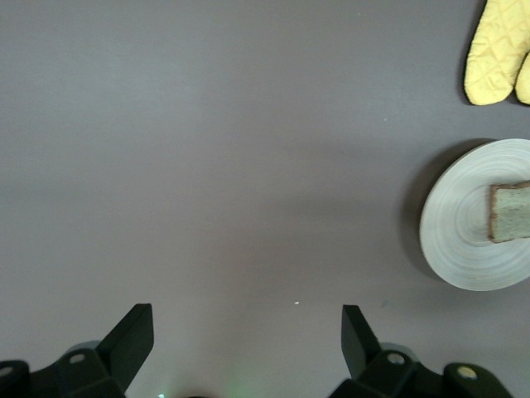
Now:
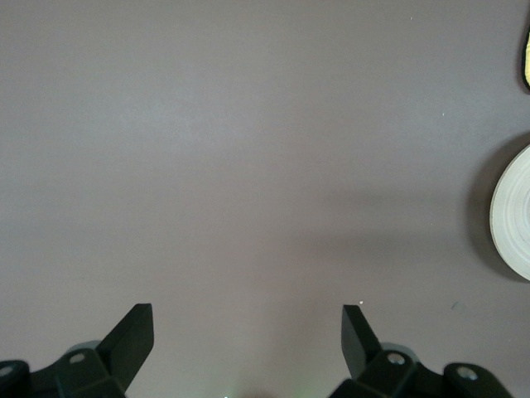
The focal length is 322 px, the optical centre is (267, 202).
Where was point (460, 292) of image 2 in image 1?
[390, 291]
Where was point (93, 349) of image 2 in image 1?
on the gripper
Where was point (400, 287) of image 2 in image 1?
[334, 287]
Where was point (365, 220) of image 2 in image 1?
[303, 224]
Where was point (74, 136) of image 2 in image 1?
out of view
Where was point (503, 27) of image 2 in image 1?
[447, 33]
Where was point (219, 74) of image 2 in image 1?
[145, 60]
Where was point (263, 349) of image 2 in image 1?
[198, 348]
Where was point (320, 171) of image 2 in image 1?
[257, 172]
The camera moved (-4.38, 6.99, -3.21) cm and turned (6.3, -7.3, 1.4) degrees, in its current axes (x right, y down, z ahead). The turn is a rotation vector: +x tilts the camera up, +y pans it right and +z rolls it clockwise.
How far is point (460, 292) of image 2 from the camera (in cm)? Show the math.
Match in image 1: (390, 291)
Lens distortion: small
Corrected for the turn = (390, 291) rotated by (-6.3, 7.3, -1.4) degrees = (449, 334)
Parallax in y = 334 - 292 = 42 px
Pixels from centre = 334 - 202 = 132 px
Depth = (focal length × move down - pixels from centre × move ahead) / parallax = (322 × 6.99 - 132 × (-3.21)) / 42 = (2250.78 - (-423.72)) / 42 = 2674.5 / 42 = 63.7 cm
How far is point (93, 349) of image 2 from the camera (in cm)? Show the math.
Match in image 1: it moves with the camera, so can't triangulate
Depth by eye ≈ 11.3 cm
